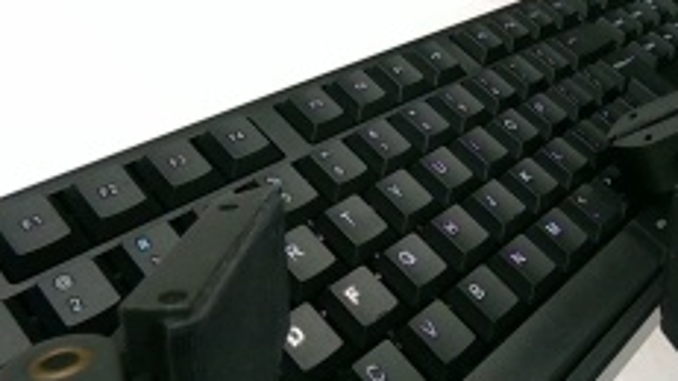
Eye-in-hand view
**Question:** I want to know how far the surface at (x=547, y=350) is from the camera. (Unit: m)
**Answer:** 0.162 m

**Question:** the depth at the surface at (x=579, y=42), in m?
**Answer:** 0.261 m

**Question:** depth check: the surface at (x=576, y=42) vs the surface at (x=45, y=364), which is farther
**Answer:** the surface at (x=576, y=42)

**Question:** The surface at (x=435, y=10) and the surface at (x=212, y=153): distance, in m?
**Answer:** 0.158 m

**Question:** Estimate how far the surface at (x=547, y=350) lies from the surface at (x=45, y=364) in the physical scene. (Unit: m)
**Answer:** 0.128 m

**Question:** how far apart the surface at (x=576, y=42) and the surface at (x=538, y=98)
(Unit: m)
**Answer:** 0.051 m

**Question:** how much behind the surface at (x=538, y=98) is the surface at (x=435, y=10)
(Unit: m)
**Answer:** 0.069 m

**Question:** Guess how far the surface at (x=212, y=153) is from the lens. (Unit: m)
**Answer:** 0.186 m

